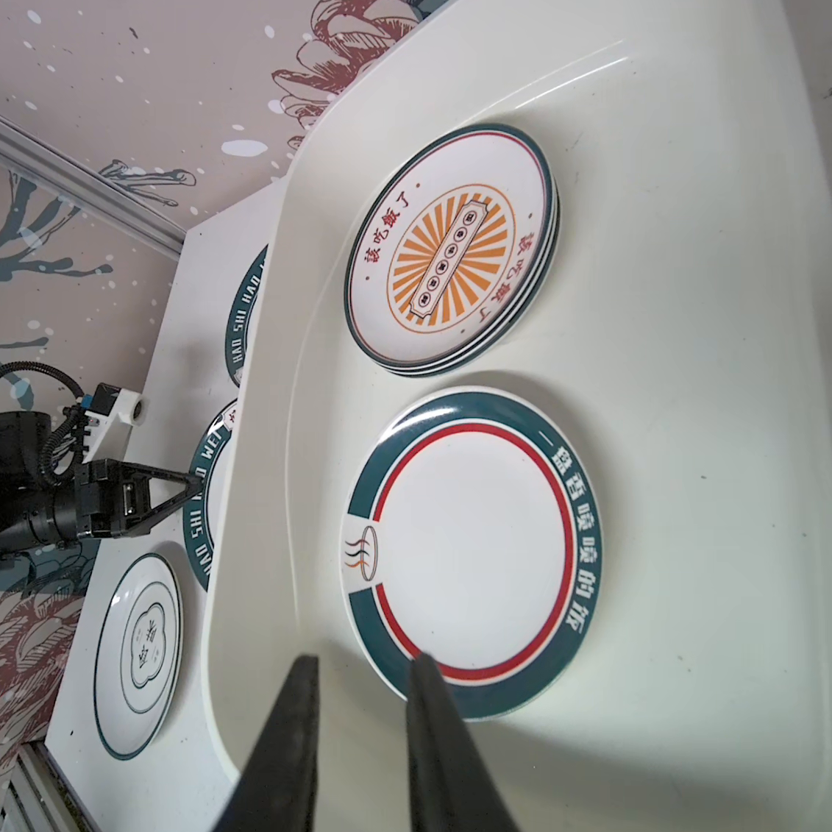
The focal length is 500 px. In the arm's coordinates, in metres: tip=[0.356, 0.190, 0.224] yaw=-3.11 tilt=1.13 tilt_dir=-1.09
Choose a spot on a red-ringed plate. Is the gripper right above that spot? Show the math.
Red-ringed plate: pixel (475, 557)
Where the gripper would land: (658, 669)
Offset right in the picture ≈ -0.083 m
Offset up in the picture ≈ 0.057 m
Picture right, in the arm's axes = (cos(yaw), sin(yaw)) = (cos(-3.11), sin(-3.11)) = (-1.000, -0.032)
Picture up, in the arm's axes = (-sin(yaw), cos(yaw)) = (0.032, -1.000)
Move = offset right × picture right + offset up × picture up = -0.083 × (-1.000, -0.032) + 0.057 × (0.032, -1.000) = (0.085, -0.054) m
Target = tip + move = (0.356, 0.190) + (0.085, -0.054) = (0.441, 0.136) m
Distance to move = √(0.085² + (-0.054)²) = 0.101 m
Lined up (within 0.02 m)? 0.101 ≥ 0.02, so no
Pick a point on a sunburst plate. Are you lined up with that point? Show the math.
Sunburst plate: pixel (453, 256)
Where the gripper would land: (658, 669)
Offset right in the picture ≈ -0.065 m
Offset up in the picture ≈ 0.255 m
Picture right, in the arm's axes = (cos(yaw), sin(yaw)) = (cos(-3.11), sin(-3.11)) = (-1.000, -0.032)
Picture up, in the arm's axes = (-sin(yaw), cos(yaw)) = (0.032, -1.000)
Move = offset right × picture right + offset up × picture up = -0.065 × (-1.000, -0.032) + 0.255 × (0.032, -1.000) = (0.073, -0.253) m
Target = tip + move = (0.356, 0.190) + (0.073, -0.253) = (0.429, -0.063) m
Distance to move = √(0.073² + (-0.253)²) = 0.263 m
Lined up (within 0.02 m)? 0.263 ≥ 0.02, so no
